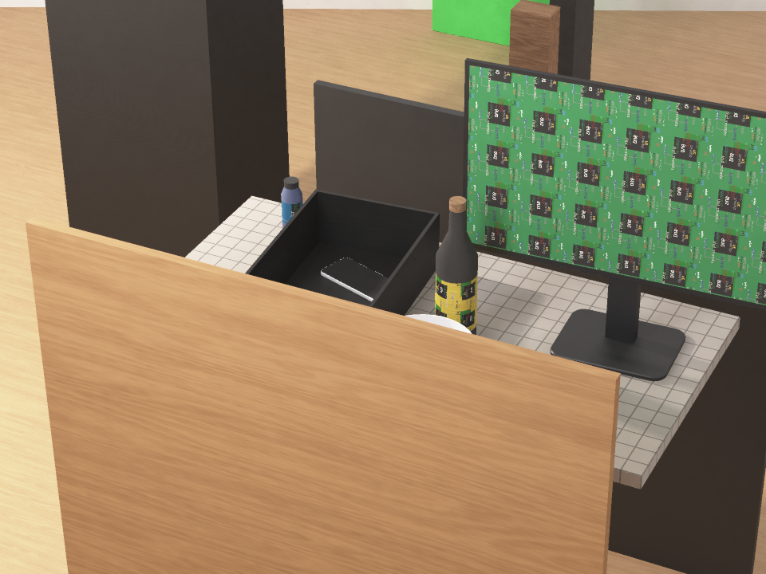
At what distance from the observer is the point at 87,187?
16.758ft

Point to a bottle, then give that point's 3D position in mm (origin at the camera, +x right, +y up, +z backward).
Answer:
(290, 198), at (-184, 176, -3962)

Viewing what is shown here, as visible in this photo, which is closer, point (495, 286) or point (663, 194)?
point (663, 194)

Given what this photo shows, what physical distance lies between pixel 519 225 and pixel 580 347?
0.252 meters

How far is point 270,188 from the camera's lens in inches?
203.83

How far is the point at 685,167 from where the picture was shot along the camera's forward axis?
3.393 meters

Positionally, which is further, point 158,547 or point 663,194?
point 158,547

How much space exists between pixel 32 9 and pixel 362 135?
3.118m

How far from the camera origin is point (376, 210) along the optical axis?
386.6cm

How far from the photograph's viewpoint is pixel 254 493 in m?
3.471

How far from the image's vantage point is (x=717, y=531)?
14.436 ft

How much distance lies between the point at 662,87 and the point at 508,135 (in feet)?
10.310

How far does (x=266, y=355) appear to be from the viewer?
3.292 metres

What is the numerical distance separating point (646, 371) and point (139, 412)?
0.909 m

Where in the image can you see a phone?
[355,277]

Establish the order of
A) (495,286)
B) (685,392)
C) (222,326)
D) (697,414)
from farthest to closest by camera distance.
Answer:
1. (697,414)
2. (495,286)
3. (685,392)
4. (222,326)

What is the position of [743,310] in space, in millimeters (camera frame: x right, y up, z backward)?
(742, -48, -4081)

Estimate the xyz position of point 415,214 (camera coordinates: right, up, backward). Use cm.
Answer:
(6.3, 14.0, -383.7)

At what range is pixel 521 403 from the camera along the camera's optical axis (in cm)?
309.5
